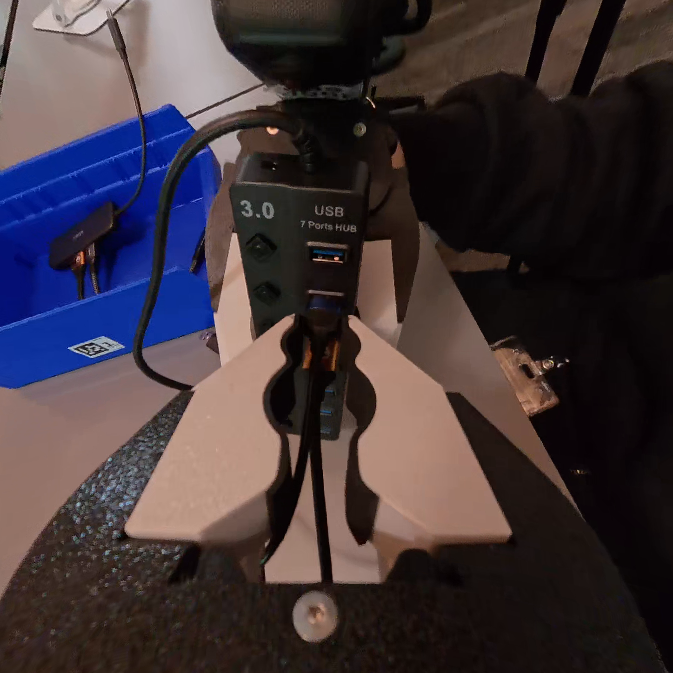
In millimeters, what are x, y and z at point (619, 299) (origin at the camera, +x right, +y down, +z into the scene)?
(216, -26, 303)

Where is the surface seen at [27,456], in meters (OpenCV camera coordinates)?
(-0.313, 0.121, 0.352)

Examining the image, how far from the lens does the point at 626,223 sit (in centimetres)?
30.0

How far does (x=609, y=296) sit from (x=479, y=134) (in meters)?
0.190

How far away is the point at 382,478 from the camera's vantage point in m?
0.072

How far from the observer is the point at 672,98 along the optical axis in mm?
273

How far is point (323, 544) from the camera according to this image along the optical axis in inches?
5.97

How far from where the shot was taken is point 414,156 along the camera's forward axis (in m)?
0.250

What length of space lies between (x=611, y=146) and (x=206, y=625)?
0.357 m

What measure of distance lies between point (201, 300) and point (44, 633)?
0.994 ft

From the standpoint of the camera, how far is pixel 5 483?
0.342 metres

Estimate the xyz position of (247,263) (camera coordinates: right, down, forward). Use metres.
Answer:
(-0.035, -0.027, 0.144)

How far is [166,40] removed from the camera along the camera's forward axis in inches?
26.35

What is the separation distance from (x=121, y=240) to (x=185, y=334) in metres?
0.181

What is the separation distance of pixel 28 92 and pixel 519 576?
1.008m

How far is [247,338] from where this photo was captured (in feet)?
0.605

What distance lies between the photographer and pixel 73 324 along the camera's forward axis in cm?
31.0
